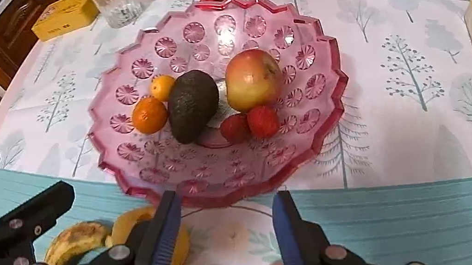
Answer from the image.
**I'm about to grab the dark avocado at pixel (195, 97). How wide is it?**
5 centimeters

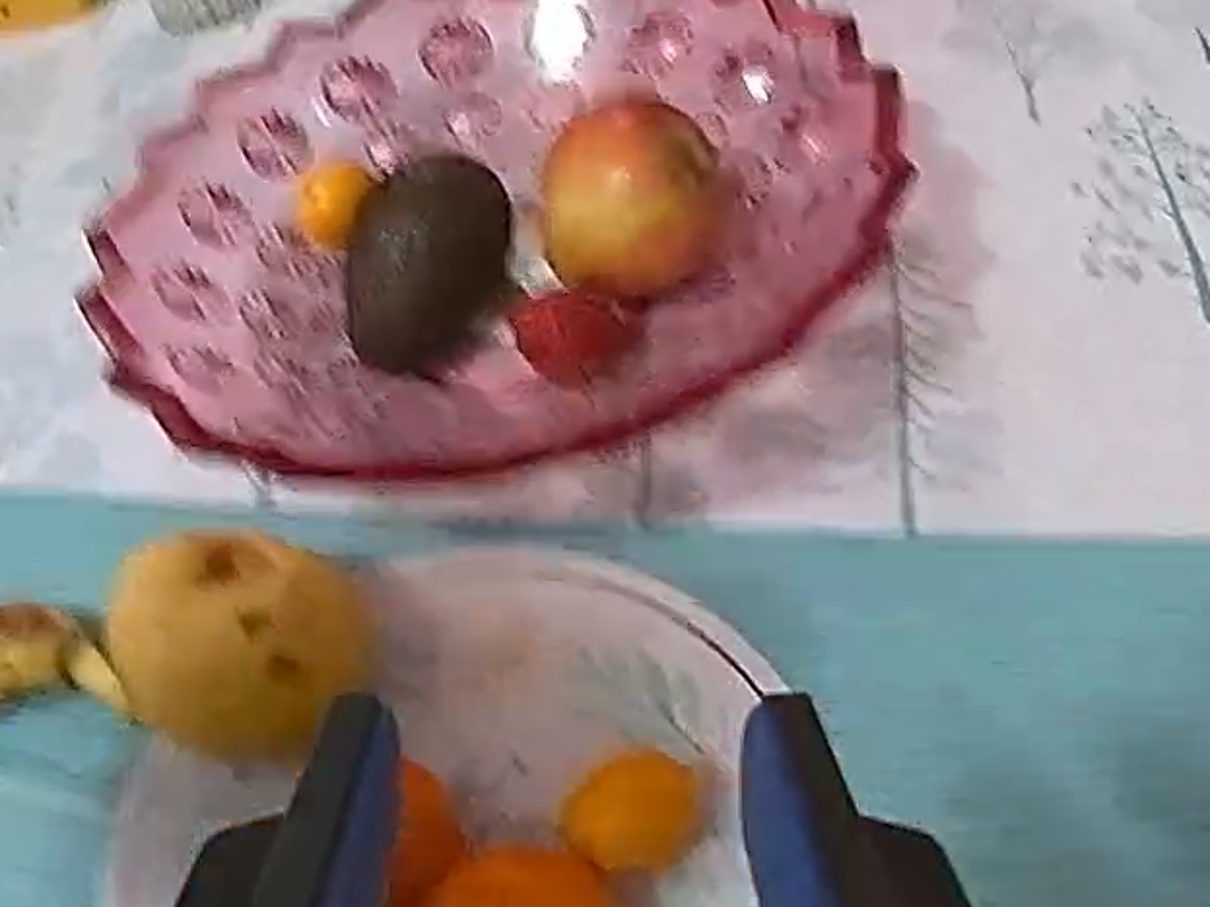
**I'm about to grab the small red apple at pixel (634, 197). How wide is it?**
6 centimeters

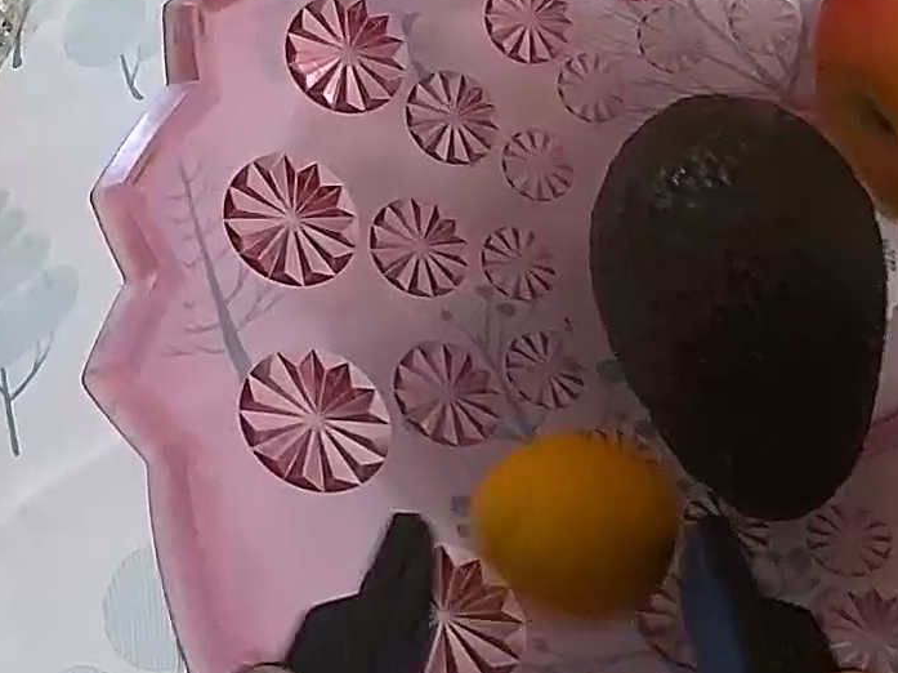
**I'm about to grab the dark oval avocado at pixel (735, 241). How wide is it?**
5 centimeters

